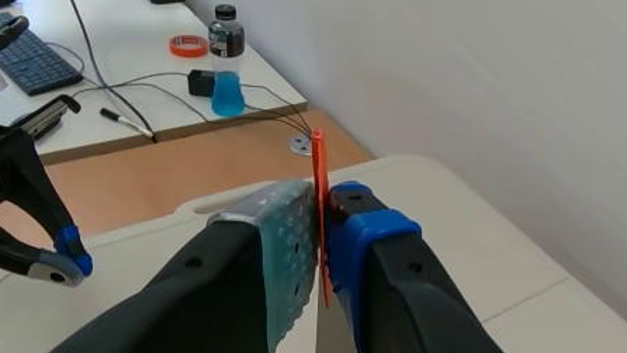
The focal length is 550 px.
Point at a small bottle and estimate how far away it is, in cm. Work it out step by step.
Pixel: (227, 33)
Edge pixels: (226, 4), (228, 115)
Size in pixels = √((228 − 226)² + (115 − 4)²) = 111 px
Physical size ≈ 22.8 cm
Distance from the camera = focal length × physical size / size in pixels = 550 × 22.8 / 111 = 113.0 cm
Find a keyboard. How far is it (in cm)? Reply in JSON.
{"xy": [38, 71], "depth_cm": 116.9}
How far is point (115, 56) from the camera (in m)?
1.288
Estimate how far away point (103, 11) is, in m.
1.473
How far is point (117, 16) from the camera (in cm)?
146.9
